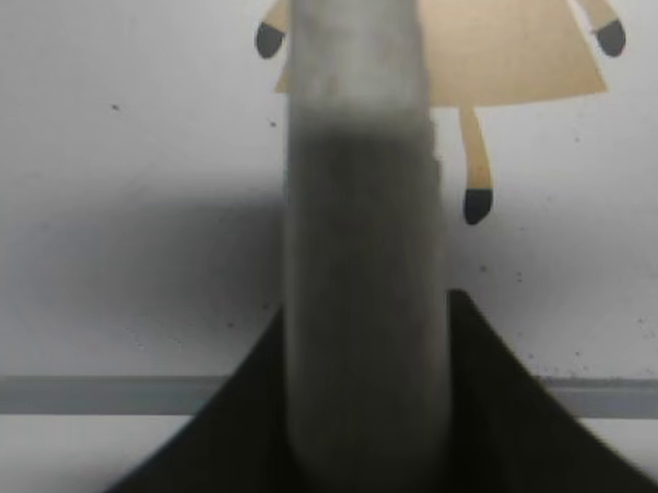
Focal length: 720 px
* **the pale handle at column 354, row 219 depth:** 9.0 cm
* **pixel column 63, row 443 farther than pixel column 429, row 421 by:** 6.1 cm
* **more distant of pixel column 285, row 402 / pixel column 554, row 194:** pixel column 554, row 194
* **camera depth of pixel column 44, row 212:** 13.4 cm
